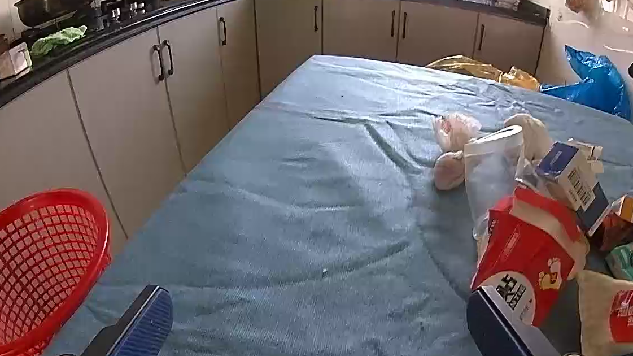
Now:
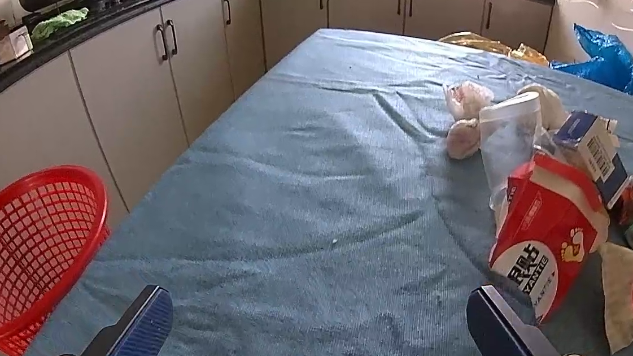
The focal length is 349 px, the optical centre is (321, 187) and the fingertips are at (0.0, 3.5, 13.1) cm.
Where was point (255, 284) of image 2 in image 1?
[250, 311]
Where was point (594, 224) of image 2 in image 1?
[572, 253]
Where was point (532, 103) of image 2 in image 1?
[515, 138]
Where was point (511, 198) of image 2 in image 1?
[491, 230]
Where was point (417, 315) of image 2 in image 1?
[401, 340]
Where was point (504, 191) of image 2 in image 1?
[486, 222]
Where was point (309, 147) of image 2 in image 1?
[302, 178]
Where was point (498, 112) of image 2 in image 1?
[482, 146]
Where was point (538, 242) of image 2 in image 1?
[516, 273]
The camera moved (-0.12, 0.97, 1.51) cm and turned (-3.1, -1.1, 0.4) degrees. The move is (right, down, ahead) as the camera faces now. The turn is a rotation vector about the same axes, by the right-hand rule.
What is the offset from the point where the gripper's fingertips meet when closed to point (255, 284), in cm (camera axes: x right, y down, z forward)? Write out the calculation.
Same point in image 1: (250, 311)
Lens distortion: small
Without the rotation = (250, 311) rotated by (3.1, 1.1, -0.4) degrees = (259, 290)
Disparity in y = 290 - 284 = 6 px, too small to triangulate
Depth ~ 19.7 cm
Right of the camera ~ -3.9 cm
Down from the camera ~ 5.7 cm
Offset = (right, down, depth) - fingertips = (-3.9, 5.7, 19.7) - (0.0, 3.5, 13.1) = (-3.9, 2.2, 6.6) cm
Would closing now pinch that exact spot? no
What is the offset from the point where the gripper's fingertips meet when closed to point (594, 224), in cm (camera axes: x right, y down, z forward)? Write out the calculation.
Same point in image 1: (572, 253)
Lens distortion: too large to triangulate
Depth ~ 17.5 cm
Right of the camera ~ 17.9 cm
Down from the camera ~ 2.4 cm
Offset = (right, down, depth) - fingertips = (17.9, 2.4, 17.5) - (0.0, 3.5, 13.1) = (17.9, -1.1, 4.4) cm
Would closing now pinch that exact spot? no
